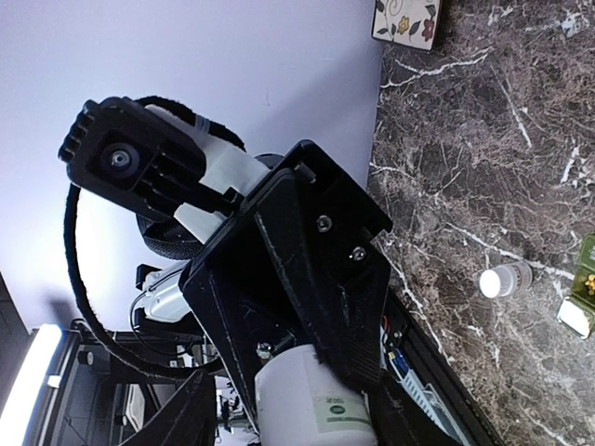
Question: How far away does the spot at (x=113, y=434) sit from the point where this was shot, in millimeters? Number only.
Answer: 3492

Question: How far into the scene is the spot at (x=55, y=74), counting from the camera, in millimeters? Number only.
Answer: 462

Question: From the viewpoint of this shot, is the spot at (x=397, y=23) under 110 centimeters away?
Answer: Yep.

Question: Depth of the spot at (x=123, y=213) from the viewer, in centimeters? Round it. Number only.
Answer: 62

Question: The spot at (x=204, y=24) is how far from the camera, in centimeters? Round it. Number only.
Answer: 50

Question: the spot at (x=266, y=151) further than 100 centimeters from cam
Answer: Nope.

